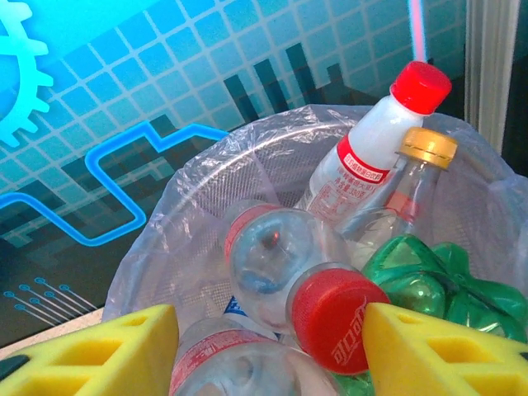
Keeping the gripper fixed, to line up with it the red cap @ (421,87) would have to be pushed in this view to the left.
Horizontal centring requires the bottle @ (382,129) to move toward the left.
